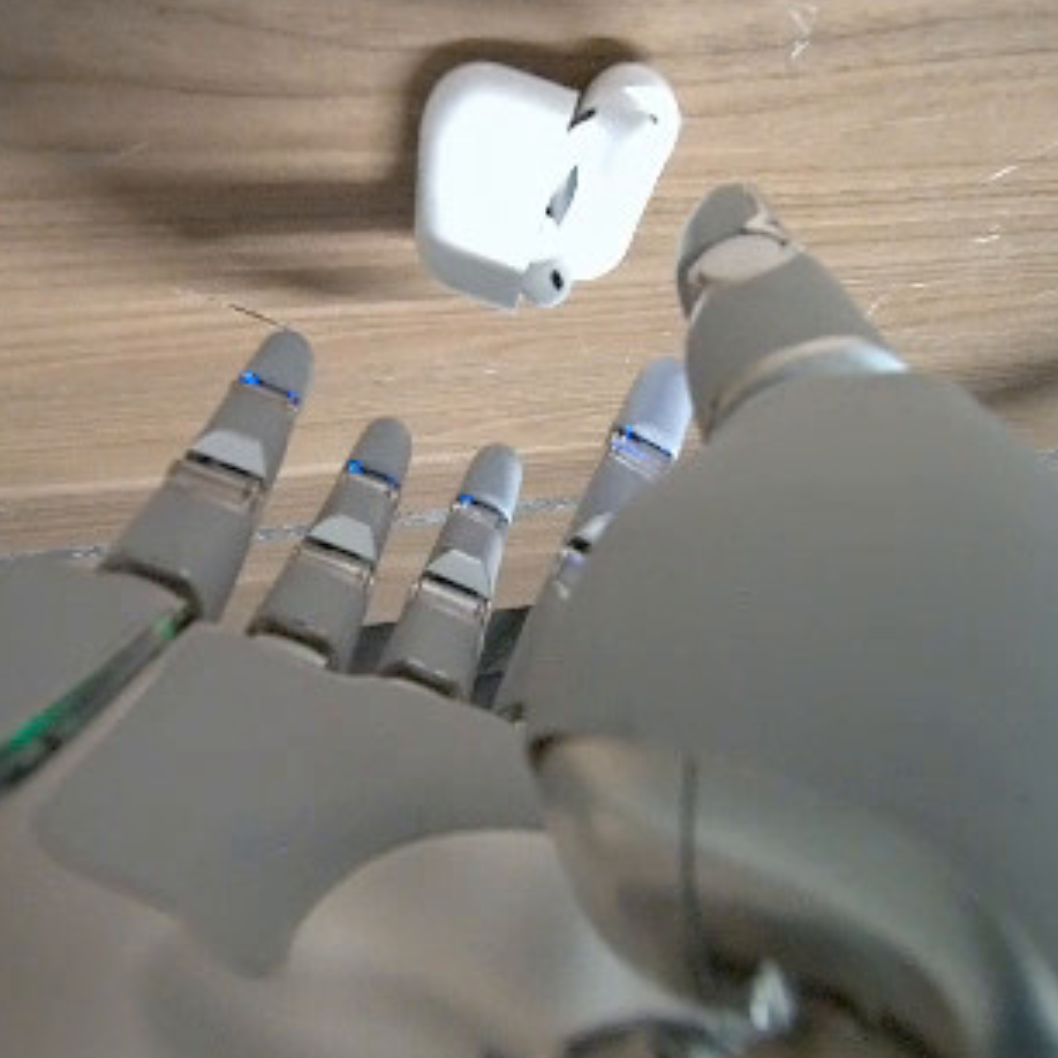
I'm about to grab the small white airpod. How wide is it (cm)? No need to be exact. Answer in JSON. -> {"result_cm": 5}
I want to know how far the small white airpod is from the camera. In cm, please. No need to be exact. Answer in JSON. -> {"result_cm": 17}
